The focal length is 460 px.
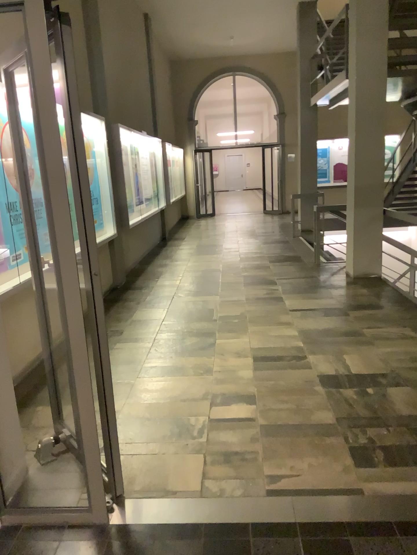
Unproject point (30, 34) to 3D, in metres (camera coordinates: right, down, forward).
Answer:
(-0.62, -0.83, 1.61)

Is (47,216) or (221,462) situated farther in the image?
(221,462)

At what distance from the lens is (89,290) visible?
1.94 metres

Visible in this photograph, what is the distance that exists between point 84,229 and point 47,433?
4.21ft

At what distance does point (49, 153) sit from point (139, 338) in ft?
9.15

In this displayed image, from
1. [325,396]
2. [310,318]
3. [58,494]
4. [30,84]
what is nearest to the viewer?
[30,84]

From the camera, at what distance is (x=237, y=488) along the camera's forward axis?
7.13 feet

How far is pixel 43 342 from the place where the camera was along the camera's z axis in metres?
1.94

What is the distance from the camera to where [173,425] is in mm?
2779

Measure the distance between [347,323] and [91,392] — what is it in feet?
9.97

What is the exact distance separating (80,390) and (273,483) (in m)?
1.03

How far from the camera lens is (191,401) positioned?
3057 millimetres

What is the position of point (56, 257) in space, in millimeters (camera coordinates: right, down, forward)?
(-581, -52, 1765)

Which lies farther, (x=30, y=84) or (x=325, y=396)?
(x=325, y=396)

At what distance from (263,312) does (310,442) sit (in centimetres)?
235

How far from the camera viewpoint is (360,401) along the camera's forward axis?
292 cm

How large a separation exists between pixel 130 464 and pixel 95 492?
0.37 m

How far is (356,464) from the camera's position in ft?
7.57

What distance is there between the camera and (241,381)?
3.30 metres

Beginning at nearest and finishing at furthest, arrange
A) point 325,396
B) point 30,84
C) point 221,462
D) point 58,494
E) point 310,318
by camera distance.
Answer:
point 30,84, point 58,494, point 221,462, point 325,396, point 310,318

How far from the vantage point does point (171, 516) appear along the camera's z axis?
6.60 ft

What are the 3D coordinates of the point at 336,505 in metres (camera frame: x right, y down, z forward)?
(0.57, 1.04, 2.04)
